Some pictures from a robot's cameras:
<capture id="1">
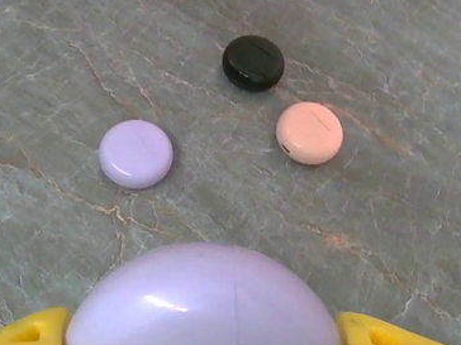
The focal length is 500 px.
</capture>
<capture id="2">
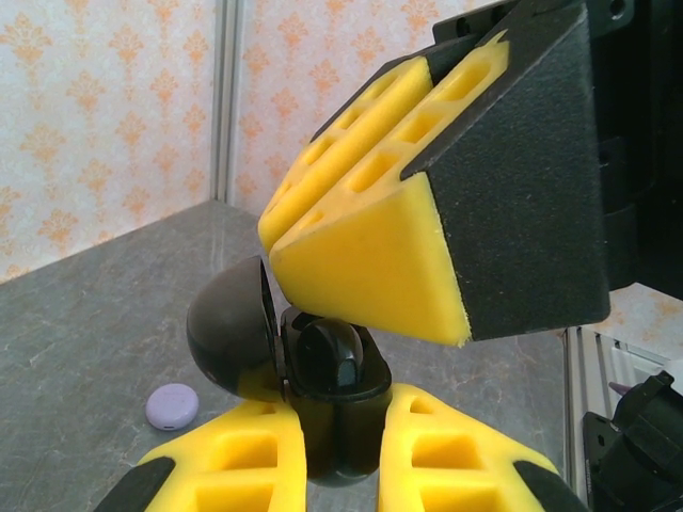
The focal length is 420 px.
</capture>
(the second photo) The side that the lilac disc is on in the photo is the left.
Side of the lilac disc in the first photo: left.
